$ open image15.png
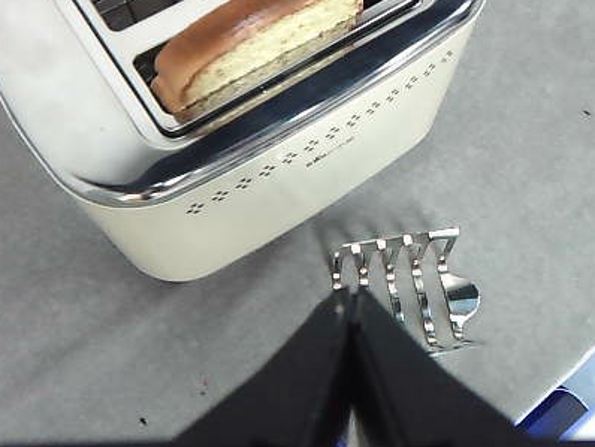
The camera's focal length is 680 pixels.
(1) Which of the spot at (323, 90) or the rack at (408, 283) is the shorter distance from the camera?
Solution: The spot at (323, 90)
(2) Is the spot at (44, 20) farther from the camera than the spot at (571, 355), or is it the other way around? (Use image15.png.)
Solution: The spot at (571, 355)
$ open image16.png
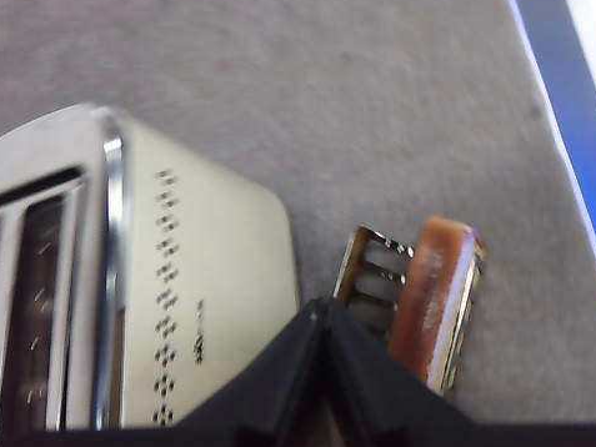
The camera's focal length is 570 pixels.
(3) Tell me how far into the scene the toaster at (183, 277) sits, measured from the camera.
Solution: About 30.3 centimeters
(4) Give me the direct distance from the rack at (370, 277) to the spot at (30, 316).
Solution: About 19.6 centimeters
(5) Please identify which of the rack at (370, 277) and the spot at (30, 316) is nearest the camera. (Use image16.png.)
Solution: The spot at (30, 316)
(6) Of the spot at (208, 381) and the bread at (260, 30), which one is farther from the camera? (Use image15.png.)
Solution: The spot at (208, 381)
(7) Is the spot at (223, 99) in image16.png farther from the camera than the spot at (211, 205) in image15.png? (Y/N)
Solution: Y
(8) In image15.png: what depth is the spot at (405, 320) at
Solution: About 47.0 centimeters
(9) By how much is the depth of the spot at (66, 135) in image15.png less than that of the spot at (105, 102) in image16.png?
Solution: 29.7 centimeters
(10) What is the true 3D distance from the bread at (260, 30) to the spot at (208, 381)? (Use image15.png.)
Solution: About 25.2 centimeters
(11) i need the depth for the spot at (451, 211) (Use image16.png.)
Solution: About 37.6 centimeters
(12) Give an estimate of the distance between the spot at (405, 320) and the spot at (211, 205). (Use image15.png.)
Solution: About 18.8 centimeters
